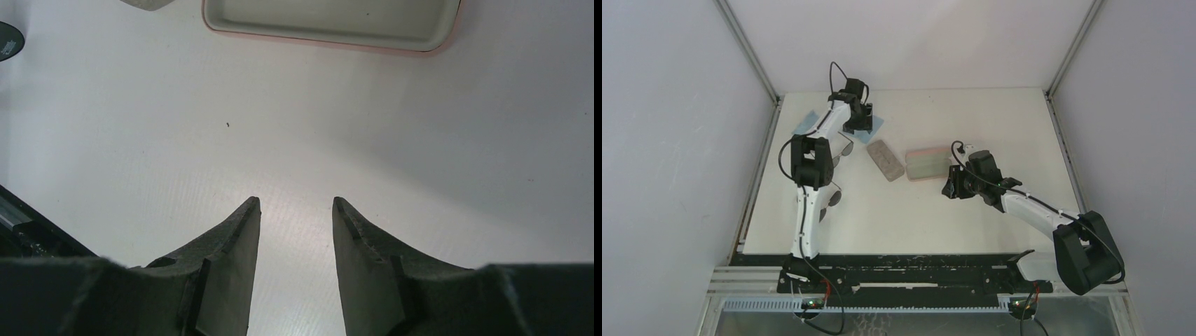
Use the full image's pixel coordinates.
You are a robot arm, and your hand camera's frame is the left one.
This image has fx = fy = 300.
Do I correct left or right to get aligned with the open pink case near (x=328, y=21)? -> right
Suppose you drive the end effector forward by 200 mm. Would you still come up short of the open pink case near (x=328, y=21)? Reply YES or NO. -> NO
